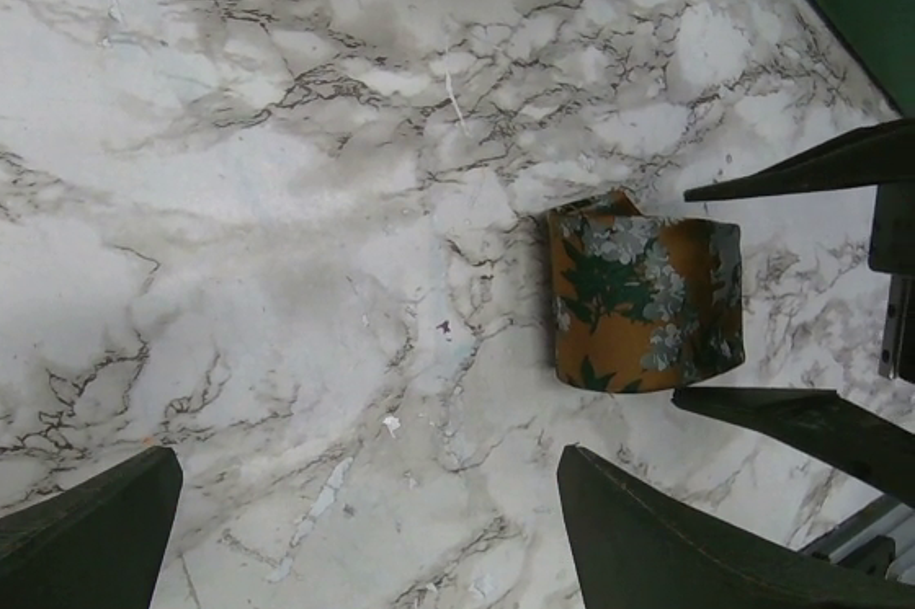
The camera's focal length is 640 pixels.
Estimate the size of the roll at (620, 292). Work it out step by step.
Real span ≈ 8.6 cm
Opposite edges: (551, 295), (740, 287)
Span in the image = sqrt((740 - 551)^2 + (295 - 287)^2) = 189 px
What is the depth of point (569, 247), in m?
0.264
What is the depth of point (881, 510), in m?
0.526
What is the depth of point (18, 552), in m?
0.087
